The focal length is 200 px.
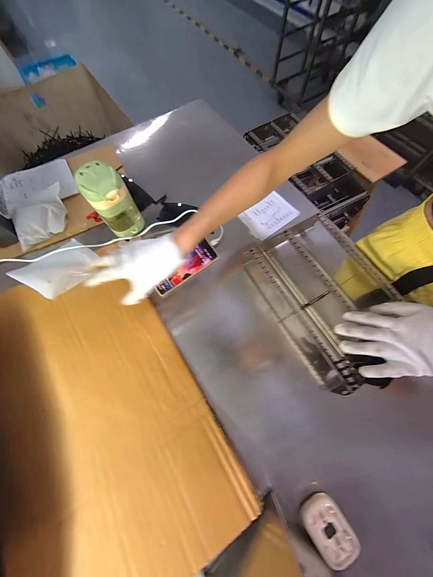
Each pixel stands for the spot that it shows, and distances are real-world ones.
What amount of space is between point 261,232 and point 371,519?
119.6 cm

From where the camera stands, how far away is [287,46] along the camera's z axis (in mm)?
1812

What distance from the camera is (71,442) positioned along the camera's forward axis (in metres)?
0.345

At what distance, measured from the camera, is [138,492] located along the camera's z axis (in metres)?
0.319

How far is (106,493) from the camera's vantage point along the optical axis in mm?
322

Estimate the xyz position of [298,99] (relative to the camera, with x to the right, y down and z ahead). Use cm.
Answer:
(71.8, -166.4, 178.5)

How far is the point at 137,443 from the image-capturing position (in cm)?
35.0

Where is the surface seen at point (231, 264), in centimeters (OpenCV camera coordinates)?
(4.7, -7.3, 61.0)

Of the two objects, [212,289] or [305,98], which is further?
[305,98]

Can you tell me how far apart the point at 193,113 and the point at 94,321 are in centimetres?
69.4

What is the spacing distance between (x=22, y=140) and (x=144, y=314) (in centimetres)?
156.8

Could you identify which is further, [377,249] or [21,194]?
[21,194]

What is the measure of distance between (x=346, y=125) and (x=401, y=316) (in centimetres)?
26.4

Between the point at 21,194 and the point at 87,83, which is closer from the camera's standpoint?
the point at 21,194

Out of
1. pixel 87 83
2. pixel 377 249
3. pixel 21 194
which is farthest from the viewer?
pixel 87 83

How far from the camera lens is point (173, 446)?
0.348 m

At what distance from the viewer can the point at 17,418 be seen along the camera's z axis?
352 mm

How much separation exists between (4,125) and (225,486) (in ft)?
6.144

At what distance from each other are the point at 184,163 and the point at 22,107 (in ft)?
4.229

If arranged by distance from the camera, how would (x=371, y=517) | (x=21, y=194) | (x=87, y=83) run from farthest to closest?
(x=87, y=83)
(x=371, y=517)
(x=21, y=194)

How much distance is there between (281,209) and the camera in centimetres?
51.8

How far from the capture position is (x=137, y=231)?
1.622 feet

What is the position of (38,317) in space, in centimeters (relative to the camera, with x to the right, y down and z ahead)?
(-35.6, 5.8, 40.7)
